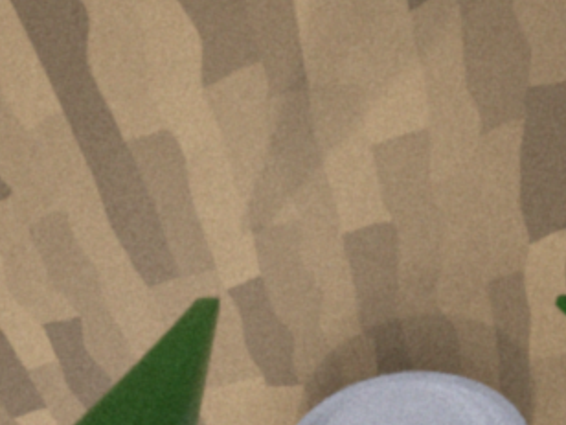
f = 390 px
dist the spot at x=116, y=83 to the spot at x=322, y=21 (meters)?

Approx. 0.054 meters

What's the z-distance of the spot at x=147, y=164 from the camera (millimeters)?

Approx. 108 millimeters

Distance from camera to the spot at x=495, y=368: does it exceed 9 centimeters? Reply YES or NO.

YES

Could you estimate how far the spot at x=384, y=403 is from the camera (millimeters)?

Approx. 128 millimeters

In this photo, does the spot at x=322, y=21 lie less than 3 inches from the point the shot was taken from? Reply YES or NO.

NO

